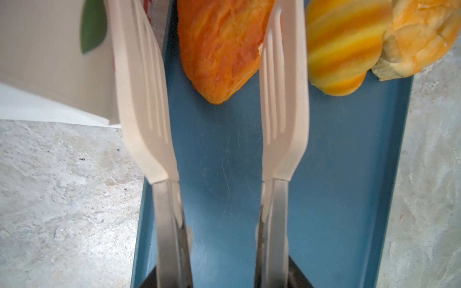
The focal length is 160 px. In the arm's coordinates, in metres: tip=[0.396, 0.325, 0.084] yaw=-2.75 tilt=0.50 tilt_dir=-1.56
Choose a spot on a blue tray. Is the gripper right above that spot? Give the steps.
Blue tray: at (225, 199)
Where the gripper would land: (208, 212)
Offset right in the picture: about 0.016 m
Offset up in the picture: about 0.011 m
Picture right, in the arm's axes = (cos(yaw), sin(yaw)) = (cos(-2.75), sin(-2.75)) = (-0.924, -0.382)
Picture up, in the arm's axes = (-sin(yaw), cos(yaw)) = (0.382, -0.924)
Move = offset right * picture right + offset up * picture up = 0.016 * (-0.924, -0.382) + 0.011 * (0.382, -0.924) = (-0.011, -0.016) m
Goal = tip + move = (0.396, 0.325) + (-0.011, -0.016) = (0.385, 0.309) m
Length of the move = sqrt((-0.011)^2 + (-0.016)^2) = 0.019 m
Lined up (within 0.02 m)? 0.019 < 0.02, so yes
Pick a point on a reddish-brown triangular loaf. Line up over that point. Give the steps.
Reddish-brown triangular loaf: at (219, 49)
Where the gripper would land: (208, 212)
Offset right in the picture: about 0.004 m
Offset up in the picture: about 0.120 m
Picture right, in the arm's axes = (cos(yaw), sin(yaw)) = (cos(-2.75), sin(-2.75)) = (-0.924, -0.382)
Picture up, in the arm's axes = (-sin(yaw), cos(yaw)) = (0.382, -0.924)
Move = offset right * picture right + offset up * picture up = 0.004 * (-0.924, -0.382) + 0.120 * (0.382, -0.924) = (0.042, -0.112) m
Goal = tip + move = (0.396, 0.325) + (0.042, -0.112) = (0.438, 0.213) m
Length of the move = sqrt(0.042^2 + (-0.112)^2) = 0.120 m
Lined up already (within 0.02 m)? 0.120 >= 0.02, so no
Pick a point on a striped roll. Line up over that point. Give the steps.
Striped roll: at (343, 45)
Where the gripper would land: (208, 212)
Offset right in the picture: about 0.102 m
Offset up in the picture: about 0.131 m
Picture right, in the arm's axes = (cos(yaw), sin(yaw)) = (cos(-2.75), sin(-2.75)) = (-0.924, -0.382)
Picture up, in the arm's axes = (-sin(yaw), cos(yaw)) = (0.382, -0.924)
Move = offset right * picture right + offset up * picture up = 0.102 * (-0.924, -0.382) + 0.131 * (0.382, -0.924) = (-0.044, -0.160) m
Goal = tip + move = (0.396, 0.325) + (-0.044, -0.160) = (0.352, 0.165) m
Length of the move = sqrt((-0.044)^2 + (-0.160)^2) = 0.166 m
Lined up already (within 0.02 m)? 0.166 >= 0.02, so no
